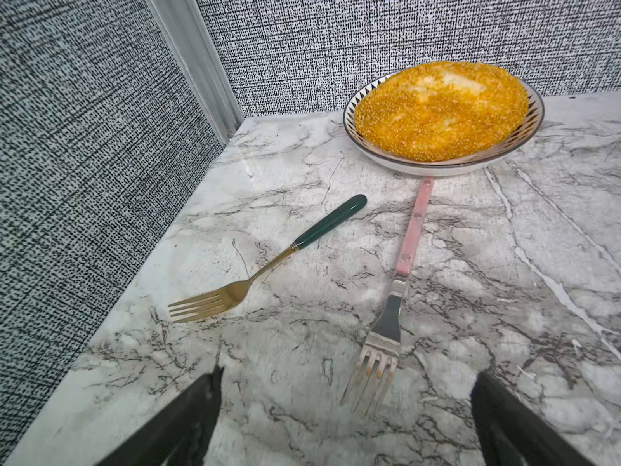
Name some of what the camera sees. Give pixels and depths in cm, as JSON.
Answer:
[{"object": "green-handled gold fork", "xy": [266, 269], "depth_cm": 23.3}, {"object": "pink-handled silver fork", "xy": [398, 307], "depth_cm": 18.2}]

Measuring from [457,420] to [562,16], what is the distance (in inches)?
16.92

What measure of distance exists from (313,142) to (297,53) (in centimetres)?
14.9

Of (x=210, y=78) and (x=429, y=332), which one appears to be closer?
(x=429, y=332)

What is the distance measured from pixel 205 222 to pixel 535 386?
0.993ft

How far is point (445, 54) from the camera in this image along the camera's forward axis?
1.119ft

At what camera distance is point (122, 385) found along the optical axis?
201mm

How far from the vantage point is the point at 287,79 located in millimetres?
423

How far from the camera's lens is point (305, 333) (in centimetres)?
19.0

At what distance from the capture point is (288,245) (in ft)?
0.81

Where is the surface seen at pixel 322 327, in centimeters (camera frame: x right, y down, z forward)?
(1.0, 6.5, 18.9)

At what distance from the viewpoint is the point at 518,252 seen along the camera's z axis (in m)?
0.19

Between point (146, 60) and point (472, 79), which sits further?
point (146, 60)

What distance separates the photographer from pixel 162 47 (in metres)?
0.37

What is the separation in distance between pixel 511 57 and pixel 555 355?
357 millimetres

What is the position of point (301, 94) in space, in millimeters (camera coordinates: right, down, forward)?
(-11, -209, 427)

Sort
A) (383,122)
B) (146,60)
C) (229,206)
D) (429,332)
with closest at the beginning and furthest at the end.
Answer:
(429,332) < (383,122) < (229,206) < (146,60)

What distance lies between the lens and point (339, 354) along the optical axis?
17.6cm
